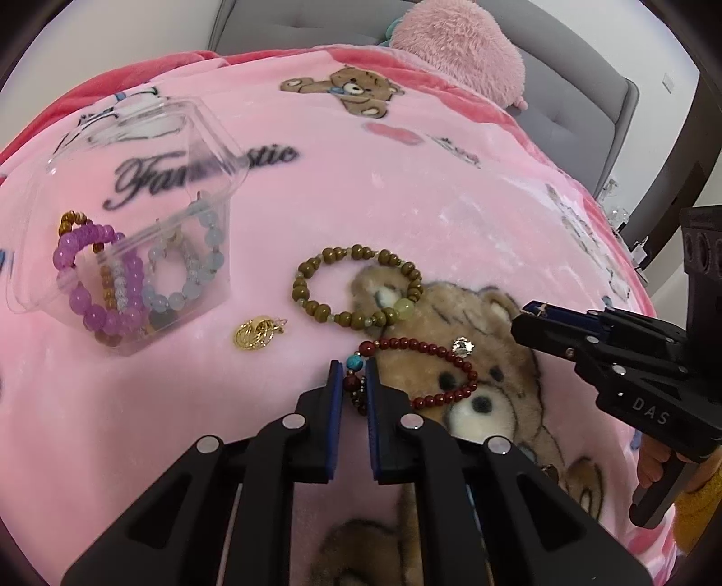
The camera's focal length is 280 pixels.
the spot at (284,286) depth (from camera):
14.3 centimetres.
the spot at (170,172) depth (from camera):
15.7 centimetres.
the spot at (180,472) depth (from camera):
5.2 centimetres.
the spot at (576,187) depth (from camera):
51.5 centimetres.
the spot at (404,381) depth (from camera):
12.9 centimetres.
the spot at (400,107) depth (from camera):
37.5 centimetres.
